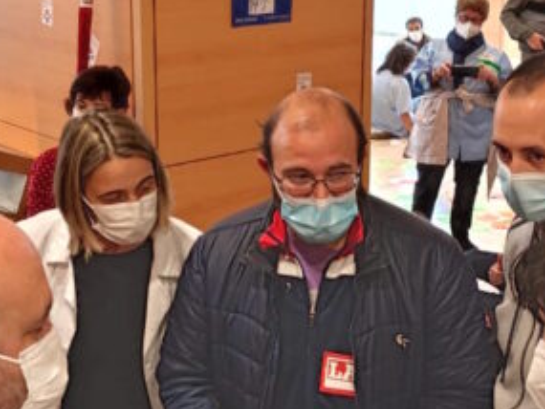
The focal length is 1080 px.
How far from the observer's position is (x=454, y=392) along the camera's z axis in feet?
7.84

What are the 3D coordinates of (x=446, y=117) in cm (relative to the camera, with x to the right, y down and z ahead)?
(108, -54, 677)

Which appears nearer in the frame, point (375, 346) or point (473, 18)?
point (375, 346)

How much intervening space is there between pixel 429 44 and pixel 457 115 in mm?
3331

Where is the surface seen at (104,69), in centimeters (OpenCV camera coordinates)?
(-64, -51, 414)

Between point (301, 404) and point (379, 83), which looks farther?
point (379, 83)

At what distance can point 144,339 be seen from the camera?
8.80 ft

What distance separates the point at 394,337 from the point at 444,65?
4705 millimetres

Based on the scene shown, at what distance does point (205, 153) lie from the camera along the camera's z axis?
16.8 ft

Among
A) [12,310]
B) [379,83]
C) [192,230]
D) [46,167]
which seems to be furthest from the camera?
[379,83]

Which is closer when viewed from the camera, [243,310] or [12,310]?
[12,310]

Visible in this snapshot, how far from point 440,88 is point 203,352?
465 centimetres

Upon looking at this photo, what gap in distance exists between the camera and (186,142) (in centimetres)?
503

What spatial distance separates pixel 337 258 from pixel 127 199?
564 millimetres

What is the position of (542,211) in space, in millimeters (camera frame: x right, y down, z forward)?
(629, 17, 2543)

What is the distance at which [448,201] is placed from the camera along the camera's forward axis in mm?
8559

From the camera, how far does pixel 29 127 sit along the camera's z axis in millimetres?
5609

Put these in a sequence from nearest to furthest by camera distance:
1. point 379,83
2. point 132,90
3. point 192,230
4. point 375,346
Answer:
point 375,346 → point 192,230 → point 132,90 → point 379,83

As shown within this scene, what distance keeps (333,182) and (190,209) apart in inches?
109

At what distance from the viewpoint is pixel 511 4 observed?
8.65 meters

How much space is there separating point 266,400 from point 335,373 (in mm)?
172

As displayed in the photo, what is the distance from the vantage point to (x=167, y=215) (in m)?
2.75

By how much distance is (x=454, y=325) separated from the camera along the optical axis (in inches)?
94.8
